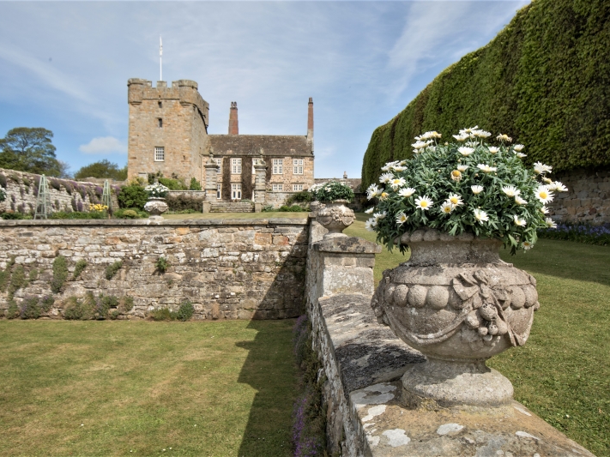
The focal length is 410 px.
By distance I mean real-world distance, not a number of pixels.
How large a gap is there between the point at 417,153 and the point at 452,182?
0.42 m

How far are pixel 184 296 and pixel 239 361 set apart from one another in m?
4.12

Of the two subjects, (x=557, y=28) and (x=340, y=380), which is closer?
(x=340, y=380)

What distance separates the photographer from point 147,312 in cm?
1097

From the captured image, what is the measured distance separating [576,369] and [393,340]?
1868mm

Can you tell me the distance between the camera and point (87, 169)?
72269mm

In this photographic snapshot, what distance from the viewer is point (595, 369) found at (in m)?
3.58

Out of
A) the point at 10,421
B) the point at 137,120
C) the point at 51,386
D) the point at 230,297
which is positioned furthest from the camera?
the point at 137,120

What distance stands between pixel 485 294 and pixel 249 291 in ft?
31.4

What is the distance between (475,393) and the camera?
186 centimetres

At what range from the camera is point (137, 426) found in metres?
5.06

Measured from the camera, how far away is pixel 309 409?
14.0 ft

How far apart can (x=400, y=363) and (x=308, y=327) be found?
5.29 meters

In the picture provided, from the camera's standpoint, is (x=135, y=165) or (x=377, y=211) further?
(x=135, y=165)

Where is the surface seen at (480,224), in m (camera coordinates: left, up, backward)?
(-0.81, 0.02, -1.87)

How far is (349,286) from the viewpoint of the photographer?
17.0 feet

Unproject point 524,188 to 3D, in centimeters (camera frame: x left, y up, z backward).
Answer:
(-107, 20, -198)

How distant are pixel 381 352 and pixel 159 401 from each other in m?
4.19

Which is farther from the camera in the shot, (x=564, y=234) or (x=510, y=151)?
(x=564, y=234)

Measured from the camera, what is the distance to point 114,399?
5.95 meters

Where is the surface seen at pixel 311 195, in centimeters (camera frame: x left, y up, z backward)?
(-42, 223, -2811)

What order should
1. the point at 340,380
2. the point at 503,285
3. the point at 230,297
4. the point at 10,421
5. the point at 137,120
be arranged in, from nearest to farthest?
the point at 503,285, the point at 340,380, the point at 10,421, the point at 230,297, the point at 137,120

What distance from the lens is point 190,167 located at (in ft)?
137
